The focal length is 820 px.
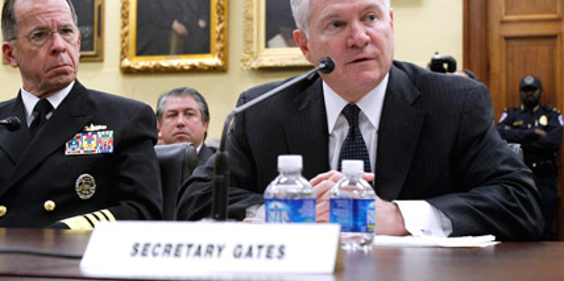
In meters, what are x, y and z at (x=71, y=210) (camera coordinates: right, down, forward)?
(-0.64, 0.21, 2.49)

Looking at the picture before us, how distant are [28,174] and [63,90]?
1.13ft

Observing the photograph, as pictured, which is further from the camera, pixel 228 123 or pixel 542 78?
pixel 542 78

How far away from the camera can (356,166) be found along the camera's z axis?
153cm

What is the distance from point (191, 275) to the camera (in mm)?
1028

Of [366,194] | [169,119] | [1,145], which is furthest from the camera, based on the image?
[169,119]

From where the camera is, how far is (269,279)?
100 cm

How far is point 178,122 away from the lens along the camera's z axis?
4.83m

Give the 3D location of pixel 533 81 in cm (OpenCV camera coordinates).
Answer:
(210, -50, 694)

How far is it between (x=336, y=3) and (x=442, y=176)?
53cm

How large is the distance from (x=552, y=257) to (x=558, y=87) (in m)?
6.15

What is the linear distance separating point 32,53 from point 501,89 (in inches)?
208

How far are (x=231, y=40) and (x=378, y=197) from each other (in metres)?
5.59

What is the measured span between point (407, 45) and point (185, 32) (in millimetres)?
2006

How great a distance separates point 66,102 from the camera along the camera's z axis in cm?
265

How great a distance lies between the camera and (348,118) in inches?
86.8

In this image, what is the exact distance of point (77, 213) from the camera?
2.49 meters

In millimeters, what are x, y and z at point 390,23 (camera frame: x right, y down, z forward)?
(294, -318, 2231)

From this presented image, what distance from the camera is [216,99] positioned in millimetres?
7468

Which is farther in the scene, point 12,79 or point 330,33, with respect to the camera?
point 12,79

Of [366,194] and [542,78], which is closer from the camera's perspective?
[366,194]

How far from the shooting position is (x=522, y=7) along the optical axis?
716cm

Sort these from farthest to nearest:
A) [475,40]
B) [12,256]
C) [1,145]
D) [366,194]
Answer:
[475,40] > [1,145] > [366,194] > [12,256]
